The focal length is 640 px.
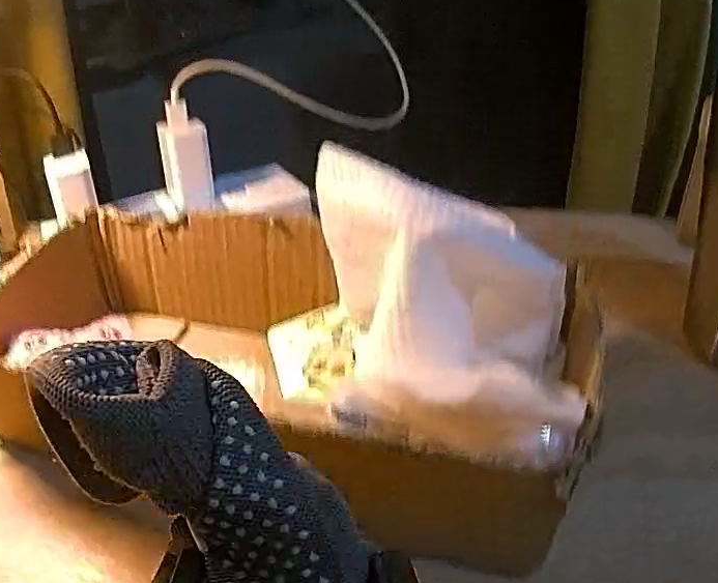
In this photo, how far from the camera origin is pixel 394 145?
88.4cm

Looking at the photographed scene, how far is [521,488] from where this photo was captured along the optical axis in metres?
0.178

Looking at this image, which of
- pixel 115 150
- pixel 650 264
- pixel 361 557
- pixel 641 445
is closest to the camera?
pixel 361 557

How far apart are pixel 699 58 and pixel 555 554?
2.752 feet

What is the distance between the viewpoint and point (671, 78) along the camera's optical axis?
0.810m

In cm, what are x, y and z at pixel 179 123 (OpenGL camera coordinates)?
(-12.3, 12.2, -43.0)

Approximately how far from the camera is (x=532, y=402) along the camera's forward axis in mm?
192

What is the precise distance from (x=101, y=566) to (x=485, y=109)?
2.745 feet

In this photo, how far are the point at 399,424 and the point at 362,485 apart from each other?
24 millimetres

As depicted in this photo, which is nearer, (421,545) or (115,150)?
(421,545)

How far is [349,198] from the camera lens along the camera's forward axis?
0.239 m

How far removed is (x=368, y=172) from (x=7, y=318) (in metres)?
0.186

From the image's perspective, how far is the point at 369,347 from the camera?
244 millimetres

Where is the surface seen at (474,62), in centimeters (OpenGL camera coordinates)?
(16.8, 33.2, -87.1)

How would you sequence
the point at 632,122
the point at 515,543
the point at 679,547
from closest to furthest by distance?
the point at 515,543 < the point at 679,547 < the point at 632,122

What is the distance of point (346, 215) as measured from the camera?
24.5 cm

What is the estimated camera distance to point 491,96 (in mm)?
902

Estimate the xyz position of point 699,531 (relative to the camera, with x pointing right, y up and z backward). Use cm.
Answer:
(14.5, -9.2, -22.5)

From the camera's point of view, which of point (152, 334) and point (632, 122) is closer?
point (152, 334)

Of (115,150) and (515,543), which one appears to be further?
(115,150)

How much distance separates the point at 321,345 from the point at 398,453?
107 mm

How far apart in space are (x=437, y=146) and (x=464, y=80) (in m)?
0.107

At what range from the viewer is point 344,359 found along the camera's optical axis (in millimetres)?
269
